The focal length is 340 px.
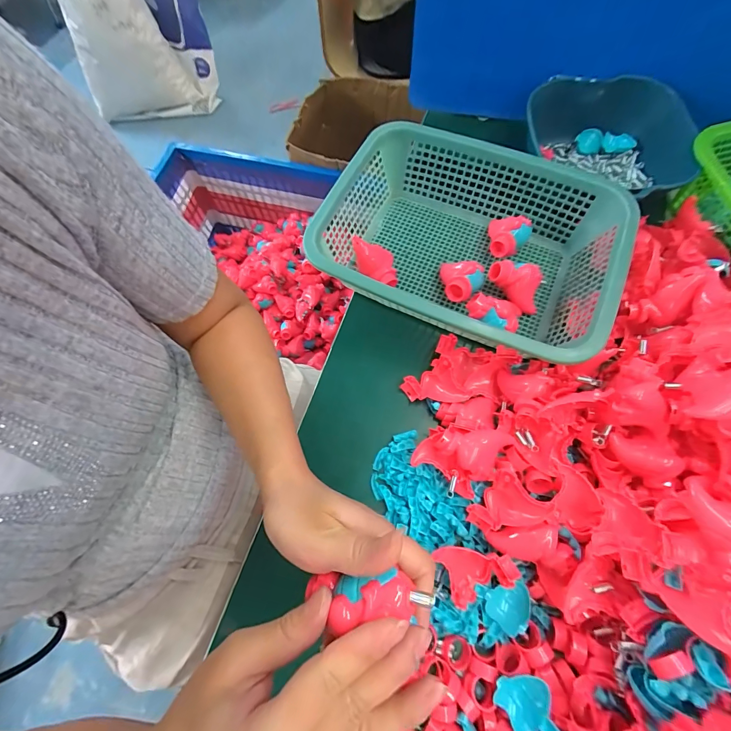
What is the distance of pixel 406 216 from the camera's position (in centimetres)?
52.7

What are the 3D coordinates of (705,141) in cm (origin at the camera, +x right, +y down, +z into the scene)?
(44.6, -29.4, 45.2)

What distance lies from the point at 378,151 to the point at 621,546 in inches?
20.29

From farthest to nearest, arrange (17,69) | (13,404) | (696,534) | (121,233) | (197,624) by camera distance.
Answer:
(197,624) > (696,534) > (121,233) > (13,404) > (17,69)

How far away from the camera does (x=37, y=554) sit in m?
0.217

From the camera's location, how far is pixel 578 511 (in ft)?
1.116

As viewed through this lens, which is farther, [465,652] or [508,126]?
[508,126]

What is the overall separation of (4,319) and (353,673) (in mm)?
242

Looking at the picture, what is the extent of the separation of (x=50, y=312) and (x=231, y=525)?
30.4cm

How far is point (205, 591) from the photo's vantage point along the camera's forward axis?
0.391m

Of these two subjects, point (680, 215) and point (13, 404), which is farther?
point (680, 215)

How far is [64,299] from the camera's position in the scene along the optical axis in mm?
190

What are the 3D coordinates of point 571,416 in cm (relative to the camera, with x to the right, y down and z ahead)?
(21.9, 5.4, 36.7)

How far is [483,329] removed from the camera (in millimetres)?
359

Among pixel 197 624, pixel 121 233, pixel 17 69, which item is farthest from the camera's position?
pixel 197 624

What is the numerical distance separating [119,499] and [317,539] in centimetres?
21.6

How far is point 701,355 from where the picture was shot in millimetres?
331

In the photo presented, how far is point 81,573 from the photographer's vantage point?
0.288m

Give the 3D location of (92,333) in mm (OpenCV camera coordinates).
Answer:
(-165, -19, 209)

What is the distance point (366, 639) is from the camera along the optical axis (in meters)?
0.167

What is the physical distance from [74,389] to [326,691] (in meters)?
0.213

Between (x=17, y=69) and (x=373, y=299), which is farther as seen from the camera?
(x=373, y=299)

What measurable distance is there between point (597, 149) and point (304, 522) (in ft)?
2.182
